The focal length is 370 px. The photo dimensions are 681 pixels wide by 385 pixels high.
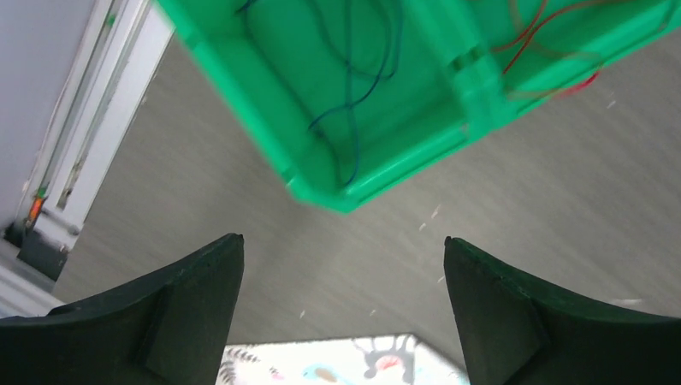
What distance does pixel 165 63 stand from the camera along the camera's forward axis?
11.41 inches

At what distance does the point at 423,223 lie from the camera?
1.017 feet

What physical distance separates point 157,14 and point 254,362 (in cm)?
33.9

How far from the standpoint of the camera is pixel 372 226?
1.040 feet

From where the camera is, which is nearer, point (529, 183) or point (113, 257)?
point (529, 183)

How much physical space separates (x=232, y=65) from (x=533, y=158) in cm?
22.4

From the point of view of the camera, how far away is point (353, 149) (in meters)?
0.29

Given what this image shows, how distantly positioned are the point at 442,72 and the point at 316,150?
0.11m

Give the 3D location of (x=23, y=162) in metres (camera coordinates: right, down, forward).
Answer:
(-0.307, -0.029, 0.362)

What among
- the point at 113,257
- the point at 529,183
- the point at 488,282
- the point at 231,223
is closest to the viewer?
the point at 488,282

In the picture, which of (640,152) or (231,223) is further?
(231,223)

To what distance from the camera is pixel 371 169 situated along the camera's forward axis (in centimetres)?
25.8

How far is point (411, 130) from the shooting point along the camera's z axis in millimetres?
266

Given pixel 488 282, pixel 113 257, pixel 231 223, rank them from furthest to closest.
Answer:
1. pixel 113 257
2. pixel 231 223
3. pixel 488 282

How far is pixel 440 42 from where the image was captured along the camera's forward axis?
0.616ft

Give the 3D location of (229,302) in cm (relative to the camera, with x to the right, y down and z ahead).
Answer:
(-4.0, 4.0, 13.4)

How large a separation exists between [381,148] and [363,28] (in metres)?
0.08

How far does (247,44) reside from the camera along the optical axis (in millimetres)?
257

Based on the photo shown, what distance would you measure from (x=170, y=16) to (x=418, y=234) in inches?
9.22

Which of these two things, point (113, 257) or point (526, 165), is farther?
point (113, 257)

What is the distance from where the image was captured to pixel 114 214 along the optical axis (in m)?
0.35

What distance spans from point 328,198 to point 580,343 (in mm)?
192

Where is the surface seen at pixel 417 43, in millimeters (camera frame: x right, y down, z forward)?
(53, -104, 257)
